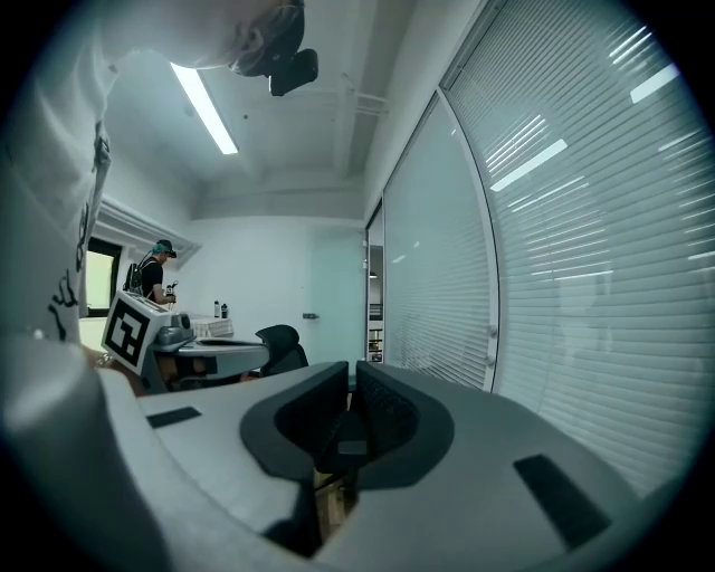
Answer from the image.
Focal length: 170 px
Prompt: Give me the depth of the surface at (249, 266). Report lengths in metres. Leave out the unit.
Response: 2.20

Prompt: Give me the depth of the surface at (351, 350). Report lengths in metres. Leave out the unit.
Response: 2.27

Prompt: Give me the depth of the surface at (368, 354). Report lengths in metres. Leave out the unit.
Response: 2.27

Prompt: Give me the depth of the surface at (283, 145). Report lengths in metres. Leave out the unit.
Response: 1.99

